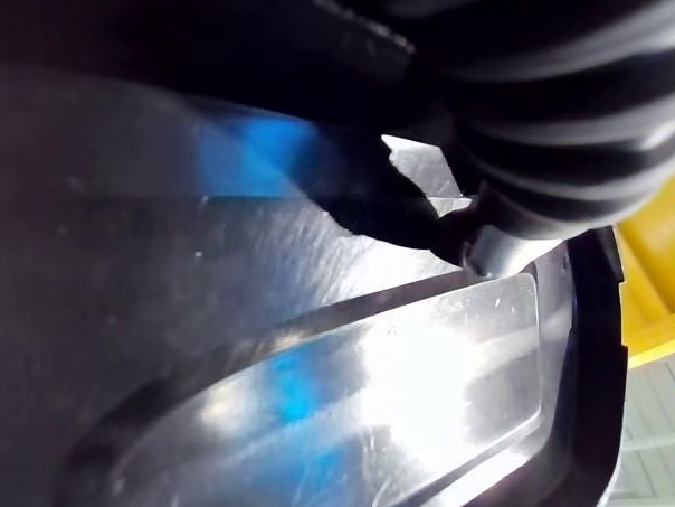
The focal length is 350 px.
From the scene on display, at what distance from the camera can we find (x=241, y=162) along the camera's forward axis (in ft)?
0.27

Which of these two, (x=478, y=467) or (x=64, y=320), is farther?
(x=478, y=467)

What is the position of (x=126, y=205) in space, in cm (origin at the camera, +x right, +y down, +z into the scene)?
(-4.2, -1.0, 7.2)

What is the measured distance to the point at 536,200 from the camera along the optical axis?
74 millimetres

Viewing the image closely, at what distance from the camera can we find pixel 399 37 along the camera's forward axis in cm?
6.9

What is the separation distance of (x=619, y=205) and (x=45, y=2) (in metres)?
0.11

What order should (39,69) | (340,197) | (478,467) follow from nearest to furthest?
(39,69)
(340,197)
(478,467)

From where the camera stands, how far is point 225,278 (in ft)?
0.27

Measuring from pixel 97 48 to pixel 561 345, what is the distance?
211mm

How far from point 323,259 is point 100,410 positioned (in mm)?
59

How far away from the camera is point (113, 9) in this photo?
0.07 metres

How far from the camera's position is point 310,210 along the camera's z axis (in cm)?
9.2

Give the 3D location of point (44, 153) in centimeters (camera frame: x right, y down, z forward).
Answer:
(-5.3, -1.8, 6.4)

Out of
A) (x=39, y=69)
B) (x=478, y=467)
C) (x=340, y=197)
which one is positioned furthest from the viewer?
(x=478, y=467)

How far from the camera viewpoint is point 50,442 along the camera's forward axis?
6.6cm

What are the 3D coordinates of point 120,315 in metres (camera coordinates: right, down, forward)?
(-0.045, 0.013, 0.072)

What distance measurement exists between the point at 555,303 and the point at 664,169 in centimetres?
12.9

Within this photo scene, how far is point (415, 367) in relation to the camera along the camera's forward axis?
4.51 inches

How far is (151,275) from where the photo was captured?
0.244ft

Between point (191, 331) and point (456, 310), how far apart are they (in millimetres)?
89

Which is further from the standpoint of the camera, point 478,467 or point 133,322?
point 478,467

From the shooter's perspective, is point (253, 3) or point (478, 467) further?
point (478, 467)

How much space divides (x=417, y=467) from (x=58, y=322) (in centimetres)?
11.4
